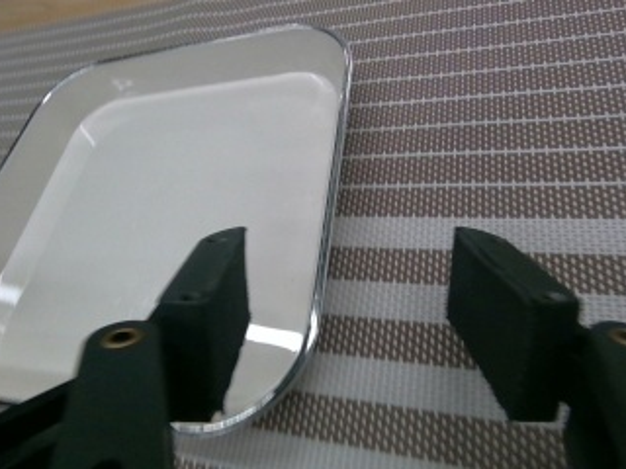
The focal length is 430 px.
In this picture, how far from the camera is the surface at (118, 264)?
Its depth is about 16.2 centimetres.
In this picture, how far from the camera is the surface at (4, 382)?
Its depth is about 14.9 centimetres.
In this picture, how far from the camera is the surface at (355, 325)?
Its depth is about 12.3 centimetres.
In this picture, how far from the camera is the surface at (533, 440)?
Its depth is about 9.7 centimetres.
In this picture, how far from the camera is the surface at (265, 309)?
Its depth is about 13.4 centimetres.
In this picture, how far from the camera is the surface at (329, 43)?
Its depth is about 16.4 centimetres.
